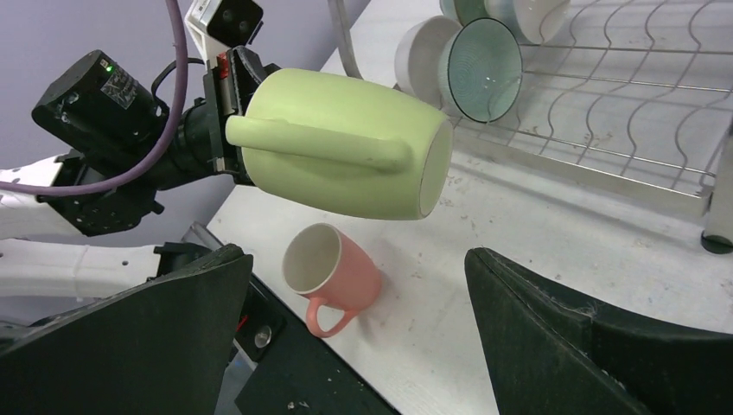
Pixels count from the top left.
Along the direction of approach, how far does the white bowl located at (426, 38) lie ahead of the tips, in metres? Close to 0.35 m.
Is the pink mug located at (332, 274) to the gripper's left or to its right? That's left.
Relative to the hand, does the white bowl located at (426, 38) fall on the left or right? Hmm, right.
Estimate depth: the green mug located at (344, 143). Answer in metres. It's about 0.17 m away.
how far forward along the gripper's pointing direction is the pink mug located at (332, 274) relative to the finger tips
Answer in metres. 0.11 m.
